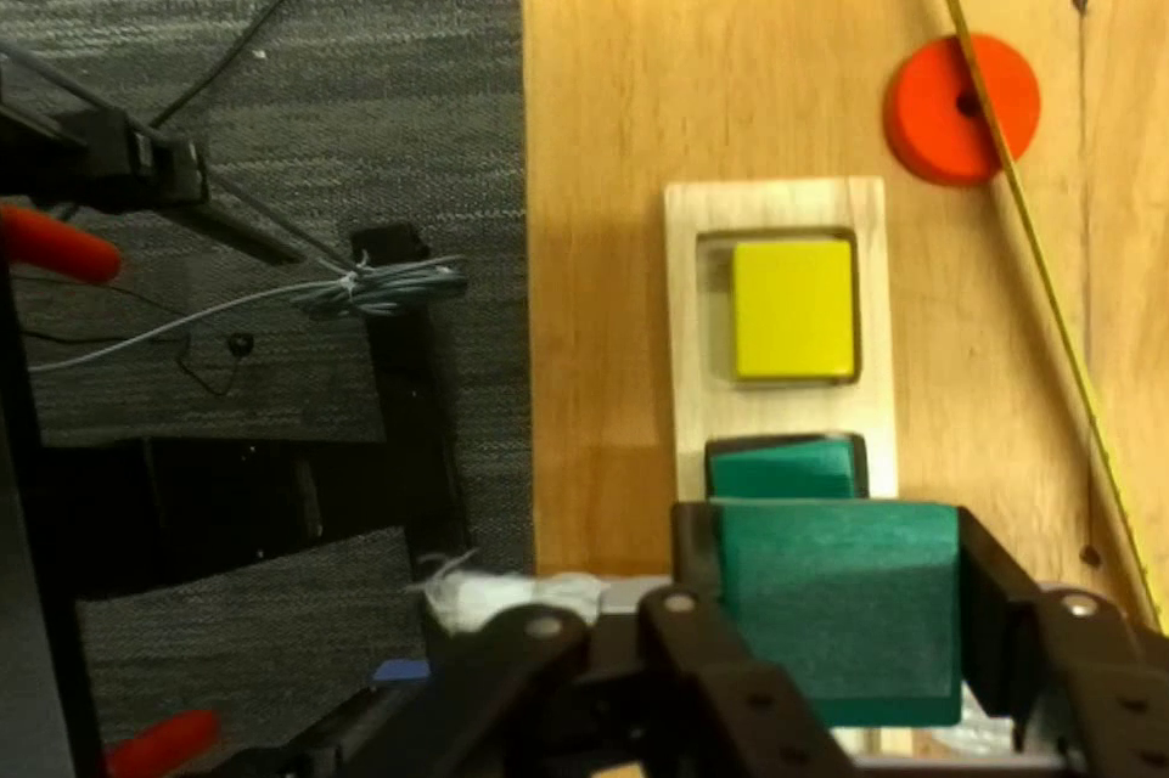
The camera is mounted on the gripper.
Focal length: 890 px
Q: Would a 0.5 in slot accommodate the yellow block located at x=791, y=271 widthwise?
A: no
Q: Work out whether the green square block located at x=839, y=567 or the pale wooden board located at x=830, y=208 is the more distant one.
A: the pale wooden board
